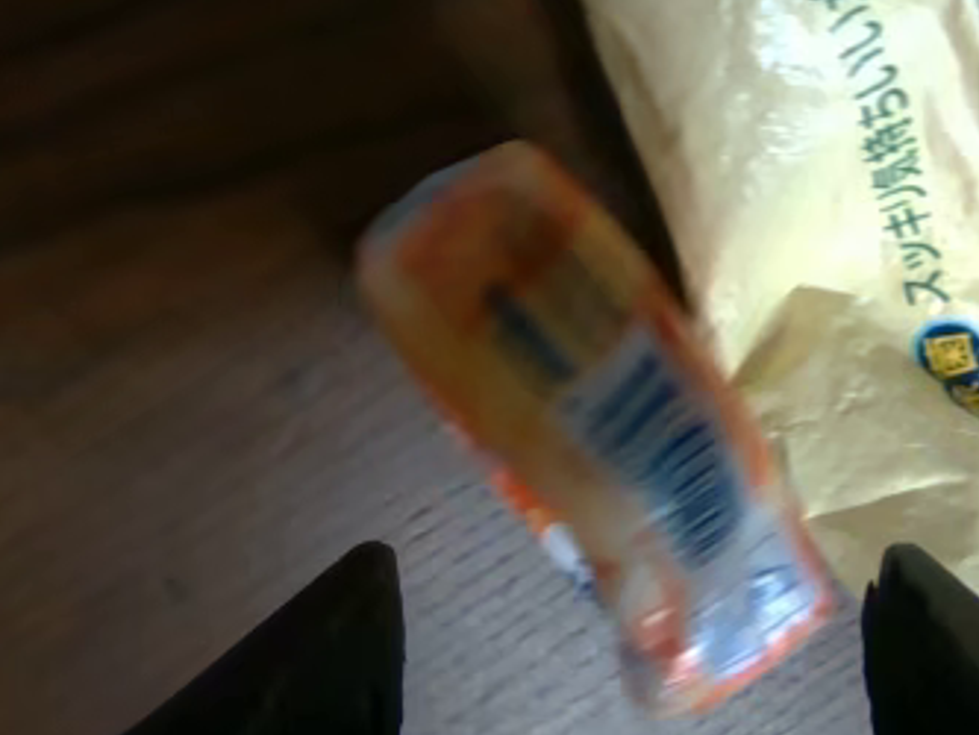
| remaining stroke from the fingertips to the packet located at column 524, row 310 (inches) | 1 |
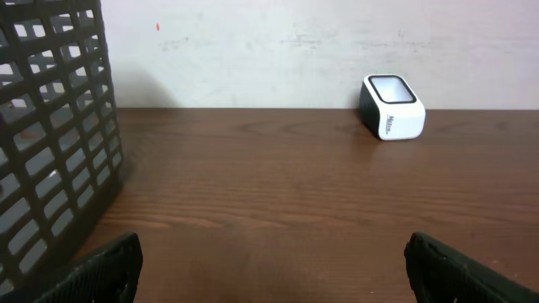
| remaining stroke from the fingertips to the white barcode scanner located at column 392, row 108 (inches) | 15 |
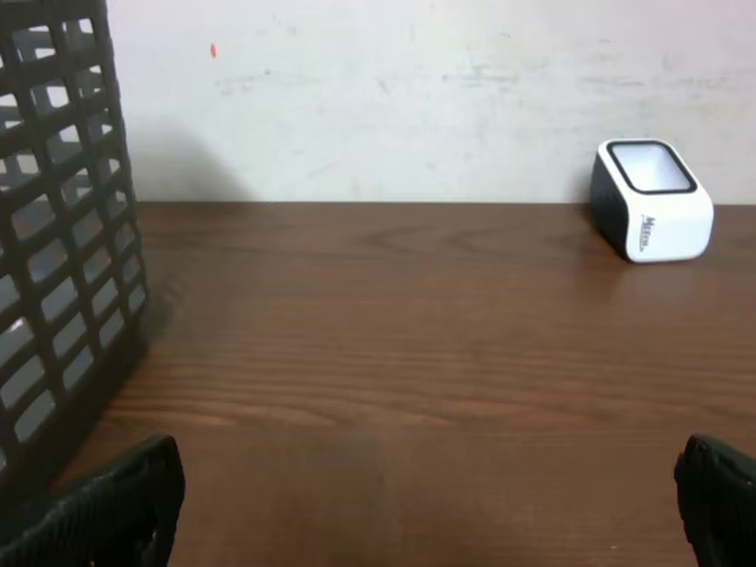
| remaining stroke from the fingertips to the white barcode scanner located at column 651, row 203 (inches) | 15 |
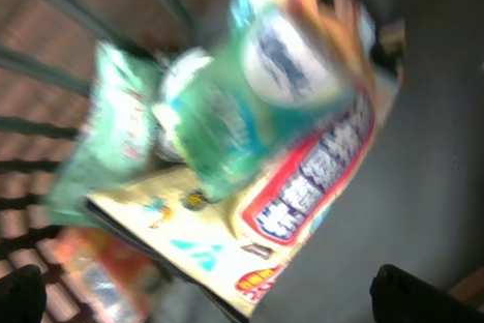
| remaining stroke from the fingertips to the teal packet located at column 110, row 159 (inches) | 5 |
